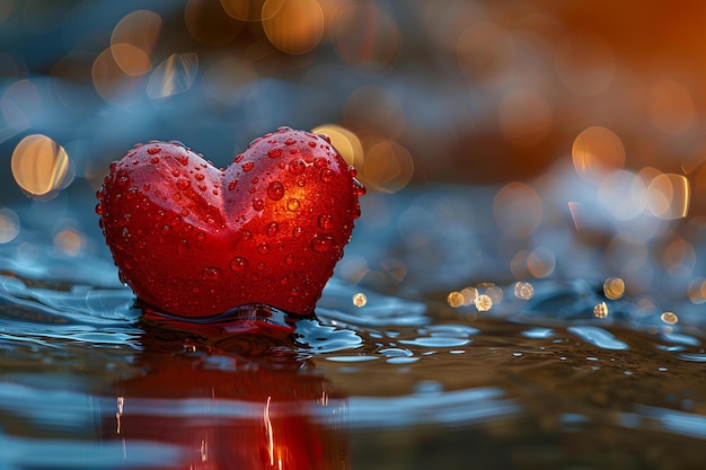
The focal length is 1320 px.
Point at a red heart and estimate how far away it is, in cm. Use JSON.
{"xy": [229, 224], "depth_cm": 20.7}
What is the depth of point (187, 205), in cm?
20.7
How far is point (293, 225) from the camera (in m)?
0.207
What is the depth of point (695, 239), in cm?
30.1
